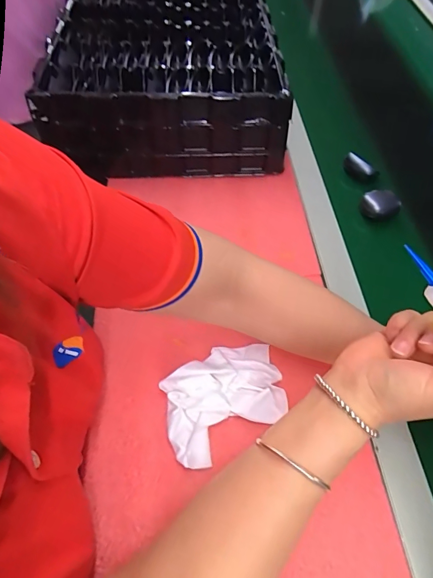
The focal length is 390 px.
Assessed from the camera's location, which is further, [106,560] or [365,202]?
[365,202]

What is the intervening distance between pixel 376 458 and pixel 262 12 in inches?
23.83

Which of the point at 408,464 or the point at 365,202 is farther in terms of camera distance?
the point at 365,202

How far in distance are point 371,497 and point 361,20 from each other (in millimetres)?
1380

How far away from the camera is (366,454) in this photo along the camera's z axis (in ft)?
1.20

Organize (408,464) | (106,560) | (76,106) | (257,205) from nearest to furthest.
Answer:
(106,560) < (408,464) < (76,106) < (257,205)

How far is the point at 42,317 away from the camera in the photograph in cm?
24.5

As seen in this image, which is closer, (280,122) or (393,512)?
(393,512)

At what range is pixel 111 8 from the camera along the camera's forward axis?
1.877ft

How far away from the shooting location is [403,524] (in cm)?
34.5

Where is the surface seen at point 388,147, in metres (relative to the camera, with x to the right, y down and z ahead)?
(0.490, -0.405, 1.070)

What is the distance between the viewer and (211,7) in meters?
0.57

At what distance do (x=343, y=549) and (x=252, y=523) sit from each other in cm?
12.7

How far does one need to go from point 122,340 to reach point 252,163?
11.73 inches

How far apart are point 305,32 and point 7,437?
128.7 centimetres

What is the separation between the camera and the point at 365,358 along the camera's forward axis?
279 millimetres

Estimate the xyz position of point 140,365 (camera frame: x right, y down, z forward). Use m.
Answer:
(-0.077, 0.077, 0.401)

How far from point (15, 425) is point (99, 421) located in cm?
18.1

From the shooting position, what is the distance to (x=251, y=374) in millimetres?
397

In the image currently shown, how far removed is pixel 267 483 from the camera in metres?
0.27

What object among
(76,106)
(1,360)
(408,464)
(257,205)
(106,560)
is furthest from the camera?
(257,205)

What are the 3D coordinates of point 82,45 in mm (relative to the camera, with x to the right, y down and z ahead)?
(-179, -326, 516)

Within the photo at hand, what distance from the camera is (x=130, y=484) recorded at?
35.3 centimetres
